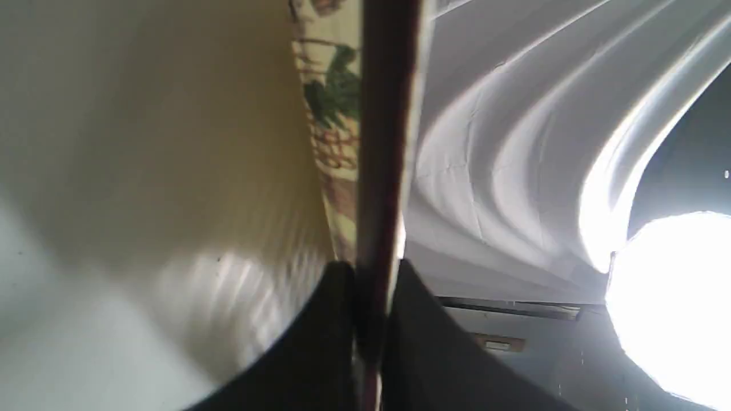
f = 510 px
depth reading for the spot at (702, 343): 2.32 meters
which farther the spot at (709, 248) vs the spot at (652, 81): the spot at (709, 248)
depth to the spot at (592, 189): 2.02 meters
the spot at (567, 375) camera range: 5.78 meters
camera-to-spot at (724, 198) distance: 3.32 meters
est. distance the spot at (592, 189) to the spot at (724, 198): 1.93 meters
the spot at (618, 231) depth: 2.43 meters
